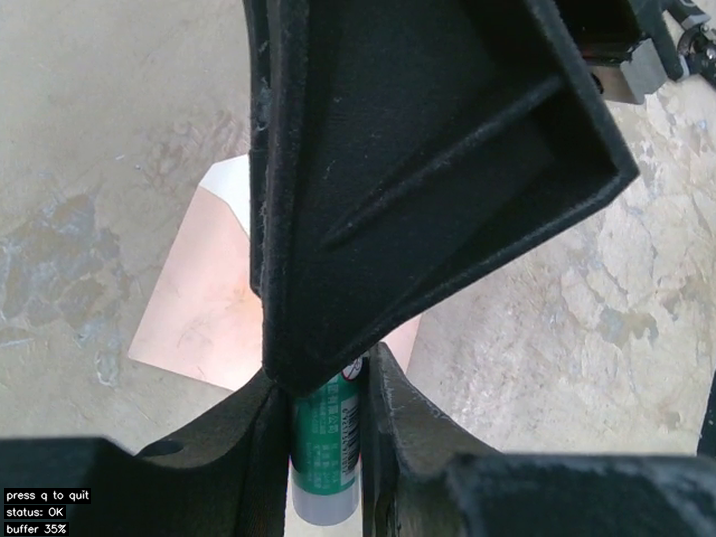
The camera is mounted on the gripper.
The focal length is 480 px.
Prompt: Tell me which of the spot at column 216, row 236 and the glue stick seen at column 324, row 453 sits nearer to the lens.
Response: The glue stick seen at column 324, row 453.

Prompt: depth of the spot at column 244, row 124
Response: Roughly 32.2 cm.

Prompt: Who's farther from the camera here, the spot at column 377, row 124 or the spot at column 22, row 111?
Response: The spot at column 22, row 111.

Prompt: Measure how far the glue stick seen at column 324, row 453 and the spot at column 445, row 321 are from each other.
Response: Roughly 21.3 cm.

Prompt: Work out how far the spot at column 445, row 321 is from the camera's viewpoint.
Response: Roughly 31.5 cm.

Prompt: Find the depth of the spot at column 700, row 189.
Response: Roughly 37.6 cm.

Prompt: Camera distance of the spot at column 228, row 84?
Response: Roughly 32.6 cm.

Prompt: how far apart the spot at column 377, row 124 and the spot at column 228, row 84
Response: Roughly 28.3 cm.

